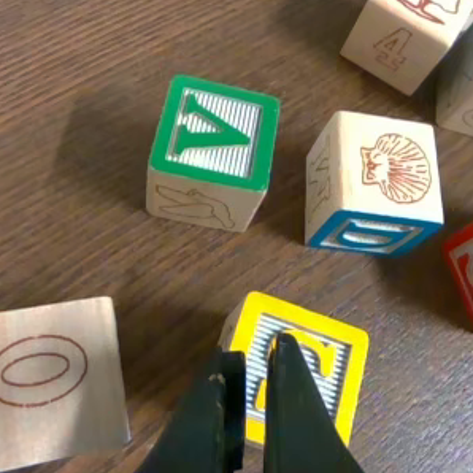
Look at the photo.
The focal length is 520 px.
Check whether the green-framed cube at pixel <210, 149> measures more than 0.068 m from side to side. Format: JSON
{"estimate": false}
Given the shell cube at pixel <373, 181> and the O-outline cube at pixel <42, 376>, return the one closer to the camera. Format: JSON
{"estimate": "O-outline cube"}
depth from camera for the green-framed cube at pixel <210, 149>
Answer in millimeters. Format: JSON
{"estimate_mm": 133}
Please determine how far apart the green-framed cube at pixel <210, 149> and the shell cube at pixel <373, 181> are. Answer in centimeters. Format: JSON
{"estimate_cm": 4.4}
